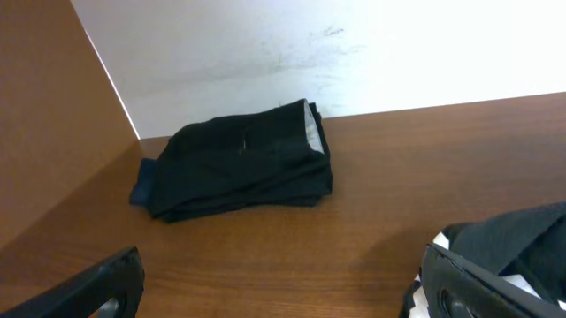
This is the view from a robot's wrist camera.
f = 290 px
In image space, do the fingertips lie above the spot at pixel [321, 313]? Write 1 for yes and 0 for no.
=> 1.
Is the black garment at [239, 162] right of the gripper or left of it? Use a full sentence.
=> Measured against the claw, the black garment at [239, 162] lies left.
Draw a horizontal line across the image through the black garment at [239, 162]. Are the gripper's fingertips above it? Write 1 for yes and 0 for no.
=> 0.
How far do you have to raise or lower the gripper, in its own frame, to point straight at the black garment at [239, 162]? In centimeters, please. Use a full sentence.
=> In the tool frame, the vertical correction needed to align with the black garment at [239, 162] is 10.8 centimeters down.
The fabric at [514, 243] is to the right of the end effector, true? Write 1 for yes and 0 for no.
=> 1
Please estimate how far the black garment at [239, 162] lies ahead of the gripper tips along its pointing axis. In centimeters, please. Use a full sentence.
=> Depth-wise, along the approach, the black garment at [239, 162] lies in front of the fingers by 28.9 centimeters.
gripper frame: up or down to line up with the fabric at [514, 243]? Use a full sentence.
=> To aim directly at the fabric at [514, 243], the end effector must shift, in its own frame, down.
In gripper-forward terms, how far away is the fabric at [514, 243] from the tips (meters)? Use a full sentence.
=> The gripper's remaining advance to be level with the fabric at [514, 243] is 0.089 meters.
